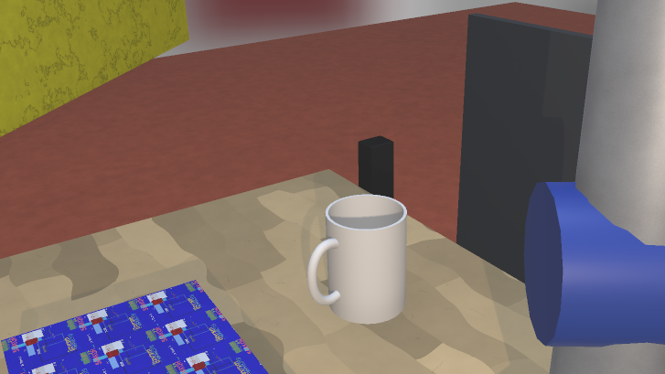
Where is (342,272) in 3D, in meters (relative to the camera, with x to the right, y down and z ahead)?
(0.010, 0.087, 0.684)

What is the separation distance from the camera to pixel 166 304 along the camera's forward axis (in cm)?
66.1

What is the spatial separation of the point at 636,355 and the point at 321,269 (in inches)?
17.26

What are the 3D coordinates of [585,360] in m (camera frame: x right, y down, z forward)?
(0.165, 0.113, 0.433)

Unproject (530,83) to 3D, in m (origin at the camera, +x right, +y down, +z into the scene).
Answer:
(0.316, -0.165, 1.071)

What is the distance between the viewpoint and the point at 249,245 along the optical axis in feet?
2.829

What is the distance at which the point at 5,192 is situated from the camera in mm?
2600

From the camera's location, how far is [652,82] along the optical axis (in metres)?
0.353

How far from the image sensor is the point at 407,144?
294.2cm

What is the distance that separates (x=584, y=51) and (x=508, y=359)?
52.7 cm

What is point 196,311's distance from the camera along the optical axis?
25.49 inches

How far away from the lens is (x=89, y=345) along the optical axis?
0.605 metres

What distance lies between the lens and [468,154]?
1.238 metres

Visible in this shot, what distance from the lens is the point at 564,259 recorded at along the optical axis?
38.5 centimetres

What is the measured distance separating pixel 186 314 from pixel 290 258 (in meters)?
0.208
